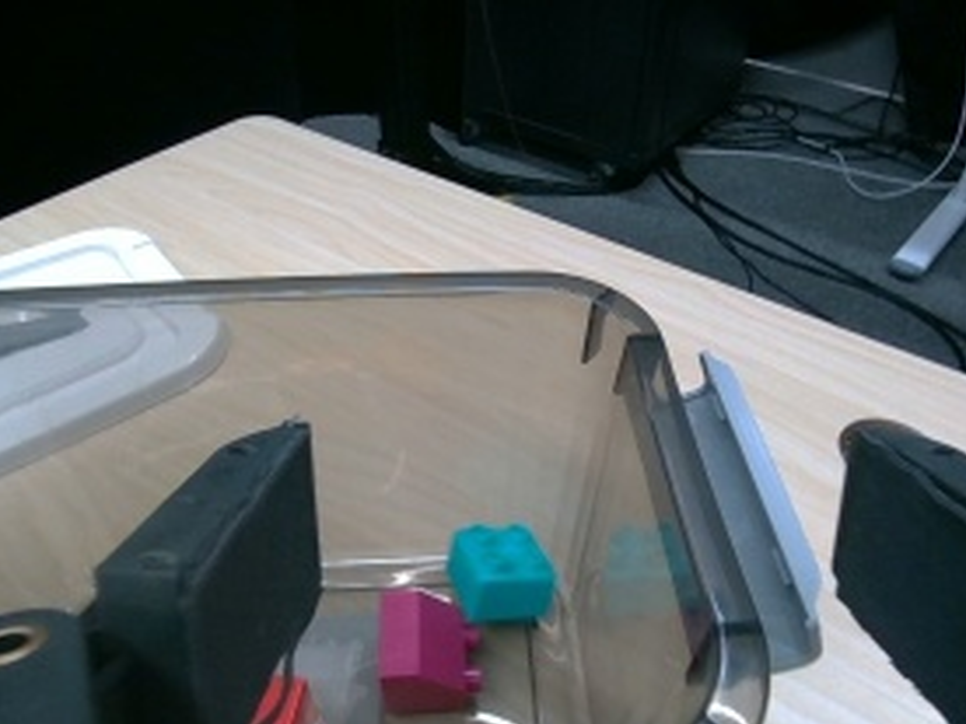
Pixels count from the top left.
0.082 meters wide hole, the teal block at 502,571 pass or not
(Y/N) Y
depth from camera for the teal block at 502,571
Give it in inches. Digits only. 11.1
